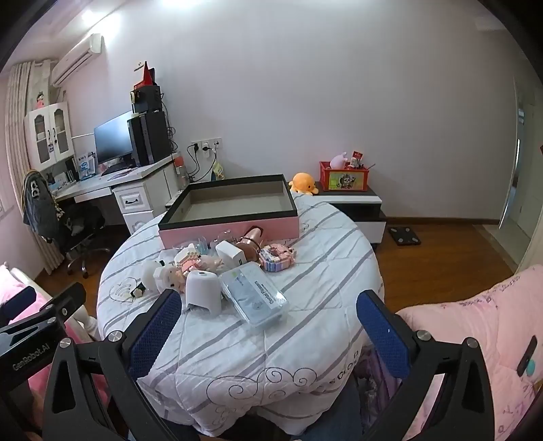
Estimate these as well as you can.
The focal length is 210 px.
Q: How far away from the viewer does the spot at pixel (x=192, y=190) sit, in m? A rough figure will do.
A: 0.58 m
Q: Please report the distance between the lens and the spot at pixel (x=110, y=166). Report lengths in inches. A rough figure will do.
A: 58 in
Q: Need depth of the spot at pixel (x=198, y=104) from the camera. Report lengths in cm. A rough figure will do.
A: 129 cm
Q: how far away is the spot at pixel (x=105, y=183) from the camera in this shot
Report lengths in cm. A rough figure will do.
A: 109 cm
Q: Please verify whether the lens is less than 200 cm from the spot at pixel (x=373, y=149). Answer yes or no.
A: yes
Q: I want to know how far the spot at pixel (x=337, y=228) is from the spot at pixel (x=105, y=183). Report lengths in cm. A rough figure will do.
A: 147 cm
